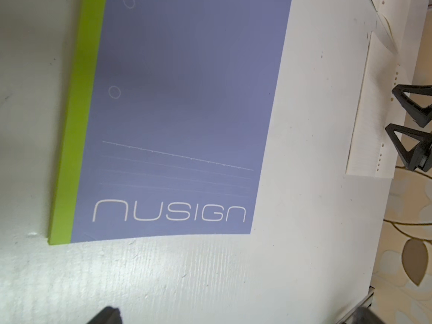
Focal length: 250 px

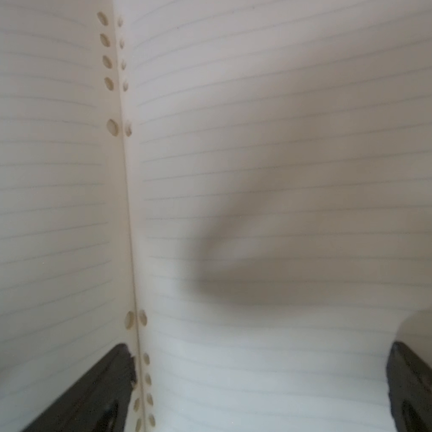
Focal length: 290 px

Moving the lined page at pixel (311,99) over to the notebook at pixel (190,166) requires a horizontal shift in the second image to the left.
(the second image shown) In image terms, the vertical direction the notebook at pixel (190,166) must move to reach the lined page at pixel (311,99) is up.
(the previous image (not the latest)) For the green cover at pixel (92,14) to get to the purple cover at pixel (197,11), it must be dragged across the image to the right.
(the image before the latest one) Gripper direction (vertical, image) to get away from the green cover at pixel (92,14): down.
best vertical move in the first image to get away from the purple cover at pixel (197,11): down
